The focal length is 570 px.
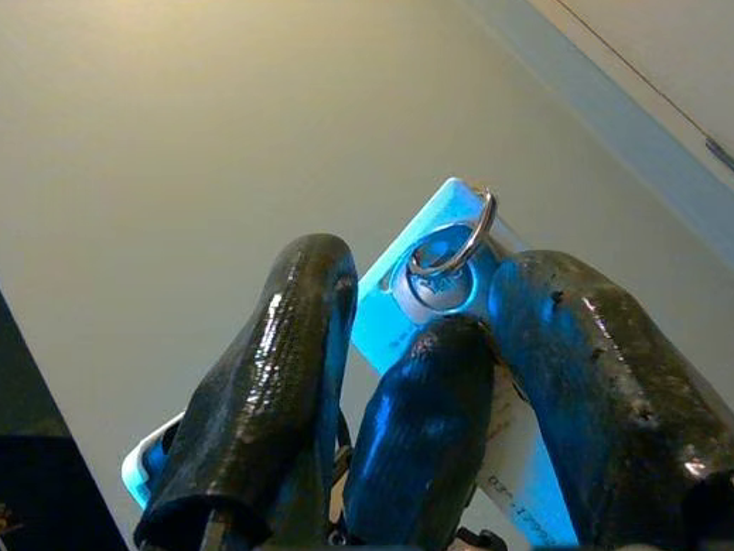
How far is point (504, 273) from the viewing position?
0.304ft

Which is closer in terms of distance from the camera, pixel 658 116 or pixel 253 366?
pixel 253 366

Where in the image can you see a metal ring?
(449,252)

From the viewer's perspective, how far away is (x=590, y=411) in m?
0.066

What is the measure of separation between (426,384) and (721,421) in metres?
0.047

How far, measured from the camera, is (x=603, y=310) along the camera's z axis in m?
0.070

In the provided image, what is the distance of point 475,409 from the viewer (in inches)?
3.87

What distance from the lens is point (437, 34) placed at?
0.864m

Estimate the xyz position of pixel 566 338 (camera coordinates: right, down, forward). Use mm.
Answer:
(25, 8, 72)

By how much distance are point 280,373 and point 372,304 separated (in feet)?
0.175

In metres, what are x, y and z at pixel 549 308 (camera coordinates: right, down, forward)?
(0.025, 0.004, 0.076)

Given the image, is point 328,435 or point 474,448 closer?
point 328,435

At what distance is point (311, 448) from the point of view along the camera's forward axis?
6.2 cm

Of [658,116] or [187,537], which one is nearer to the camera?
[187,537]

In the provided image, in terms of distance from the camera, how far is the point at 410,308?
4.38 inches

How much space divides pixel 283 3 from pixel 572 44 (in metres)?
0.437

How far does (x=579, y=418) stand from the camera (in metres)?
0.068

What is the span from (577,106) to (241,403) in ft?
2.924
